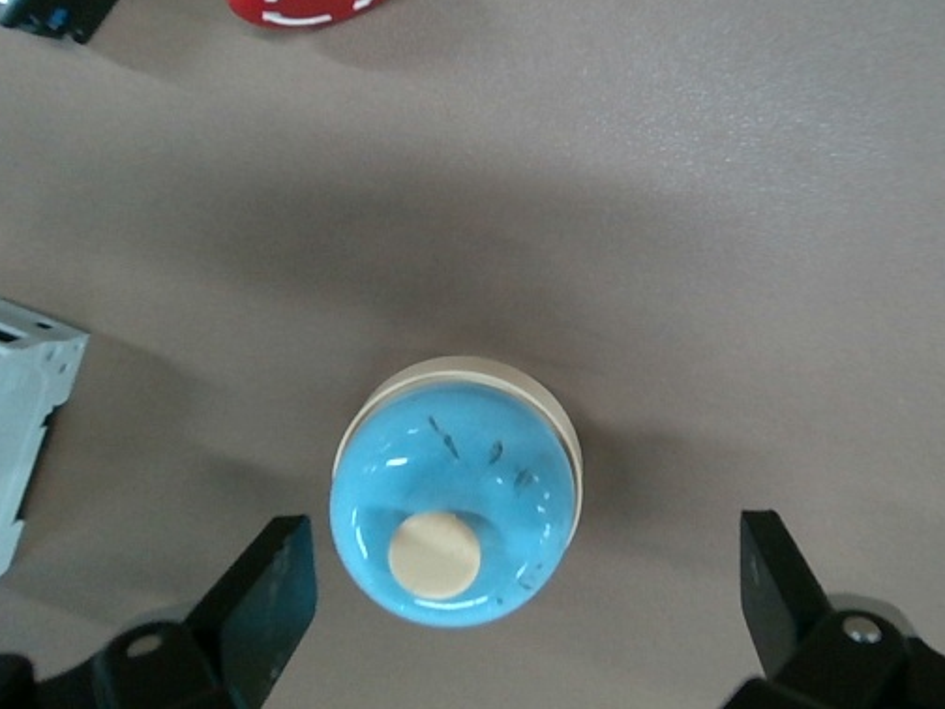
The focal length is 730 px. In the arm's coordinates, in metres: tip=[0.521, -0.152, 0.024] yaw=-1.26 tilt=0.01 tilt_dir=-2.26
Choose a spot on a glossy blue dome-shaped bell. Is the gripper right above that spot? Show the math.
Glossy blue dome-shaped bell: at (454, 503)
Where the gripper would land: (526, 525)
Error right in the image ≈ -0.015 m
Error up in the image ≈ 0.008 m
Image right, in the arm's axes = (cos(yaw), sin(yaw)) = (cos(-1.26), sin(-1.26)) = (0.306, -0.952)
Image up, in the arm's axes = (-sin(yaw), cos(yaw)) = (0.952, 0.306)
Move = error right × image right + error up × image up = -0.015 × (0.306, -0.952) + 0.008 × (0.952, 0.306) = (0.003, 0.017) m
Goal = tip + move = (0.521, -0.152) + (0.003, 0.017) = (0.524, -0.135) m
Distance to move = √(0.003² + 0.017²) = 0.017 m
Lined up (within 0.02 m)? 0.017 < 0.02, so yes
